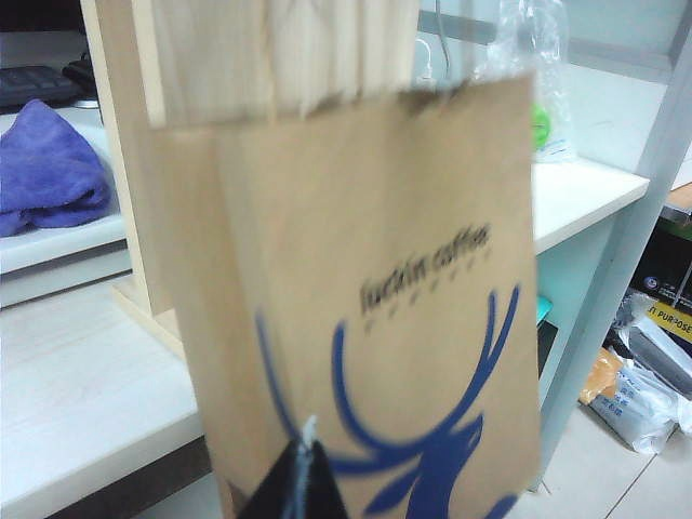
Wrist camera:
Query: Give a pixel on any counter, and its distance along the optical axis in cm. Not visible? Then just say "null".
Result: (76, 390), 30.1 centimetres
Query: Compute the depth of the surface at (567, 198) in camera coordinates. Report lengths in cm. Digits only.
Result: 62.8
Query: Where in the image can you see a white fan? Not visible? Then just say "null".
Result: null
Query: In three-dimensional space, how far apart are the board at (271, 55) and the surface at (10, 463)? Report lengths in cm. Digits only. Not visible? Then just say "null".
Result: 25.3
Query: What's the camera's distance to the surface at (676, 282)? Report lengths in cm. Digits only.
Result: 131.4
